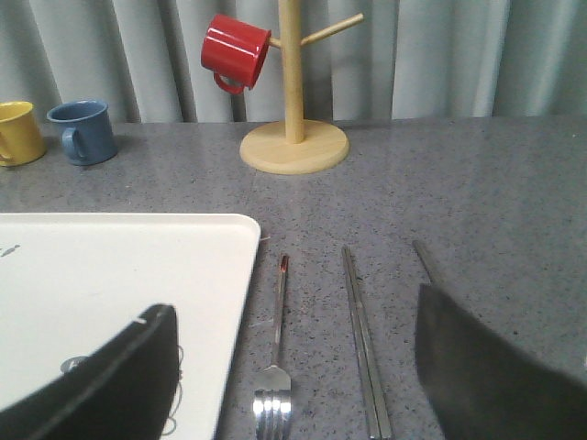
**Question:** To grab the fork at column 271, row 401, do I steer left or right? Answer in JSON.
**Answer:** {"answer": "left"}

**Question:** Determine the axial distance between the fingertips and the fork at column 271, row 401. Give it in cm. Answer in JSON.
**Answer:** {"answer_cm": 13.9}

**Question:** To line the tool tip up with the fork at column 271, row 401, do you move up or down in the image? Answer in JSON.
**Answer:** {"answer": "down"}

